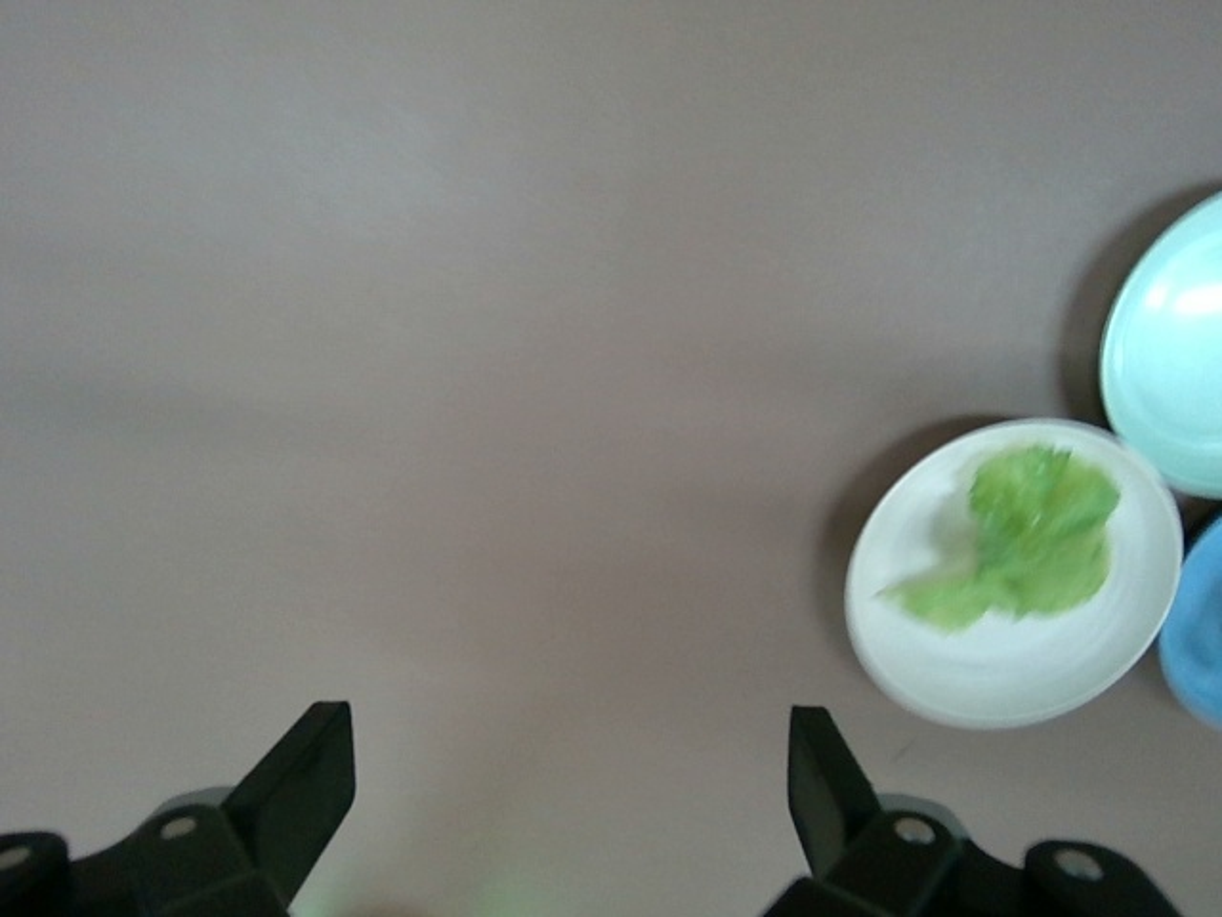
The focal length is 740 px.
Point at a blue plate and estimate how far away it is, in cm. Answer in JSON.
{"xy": [1190, 644], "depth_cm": 52.9}
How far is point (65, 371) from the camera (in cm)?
50.3
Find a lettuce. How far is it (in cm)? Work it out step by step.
Pixel: (1041, 505)
Opposite edges: (964, 627), (1088, 464)
Size in the image = √((1088 - 964)² + (627 - 464)²) = 205 px
Actual size ≈ 14.1 cm
Distance from the camera = focal length × actual size / size in the image = 740 × 14.1 / 205 = 50.9 cm
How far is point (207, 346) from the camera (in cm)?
49.7
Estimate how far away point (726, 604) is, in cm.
54.6
